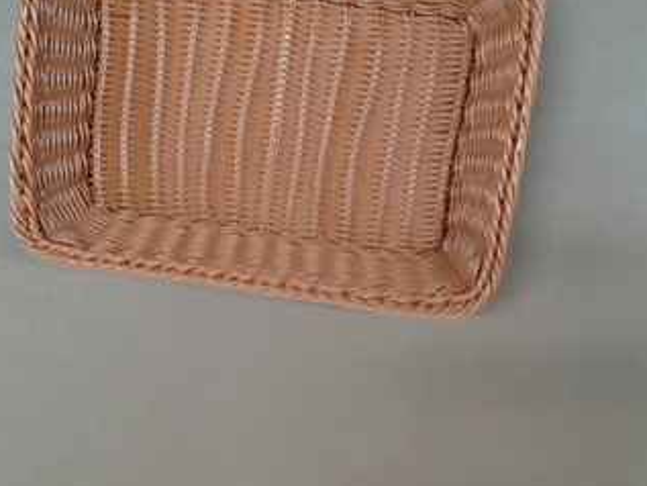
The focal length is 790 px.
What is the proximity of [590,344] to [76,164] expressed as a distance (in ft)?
1.380

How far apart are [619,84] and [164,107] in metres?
0.340

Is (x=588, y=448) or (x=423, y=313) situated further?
(x=588, y=448)

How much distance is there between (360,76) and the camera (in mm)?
597

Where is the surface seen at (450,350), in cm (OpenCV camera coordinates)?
(10.1, 8.5, 62.2)

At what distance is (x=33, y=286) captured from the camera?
0.626m

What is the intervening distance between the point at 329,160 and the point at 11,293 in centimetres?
27.2

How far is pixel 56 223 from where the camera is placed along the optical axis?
0.581m

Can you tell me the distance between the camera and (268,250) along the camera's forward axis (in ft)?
1.953

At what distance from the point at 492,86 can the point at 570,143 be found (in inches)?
3.30

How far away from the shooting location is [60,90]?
0.582 m

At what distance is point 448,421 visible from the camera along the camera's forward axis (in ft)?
2.064

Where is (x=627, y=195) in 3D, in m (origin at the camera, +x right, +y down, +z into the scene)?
(0.233, -0.036, 0.604)

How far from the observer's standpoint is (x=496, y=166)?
554 millimetres

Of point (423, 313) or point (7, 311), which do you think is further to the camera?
point (7, 311)

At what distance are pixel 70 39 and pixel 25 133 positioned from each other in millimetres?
79

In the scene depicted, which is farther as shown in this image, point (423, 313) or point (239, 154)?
point (239, 154)

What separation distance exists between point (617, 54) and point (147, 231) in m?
0.373

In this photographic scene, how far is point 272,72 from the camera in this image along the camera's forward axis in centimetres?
59.9

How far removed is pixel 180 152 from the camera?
0.608 metres

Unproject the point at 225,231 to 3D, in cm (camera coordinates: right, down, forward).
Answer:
(-7.5, -0.8, 60.9)
